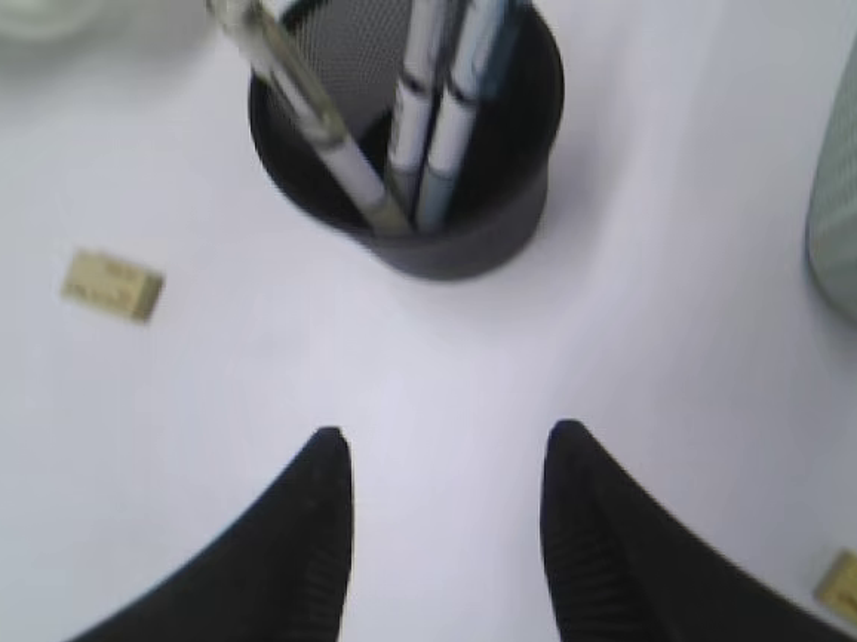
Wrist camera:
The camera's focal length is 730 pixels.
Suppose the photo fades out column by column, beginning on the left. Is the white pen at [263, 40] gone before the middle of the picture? yes
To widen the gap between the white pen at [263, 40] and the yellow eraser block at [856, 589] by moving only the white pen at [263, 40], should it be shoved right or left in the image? left
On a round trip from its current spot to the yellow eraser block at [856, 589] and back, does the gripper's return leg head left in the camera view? yes
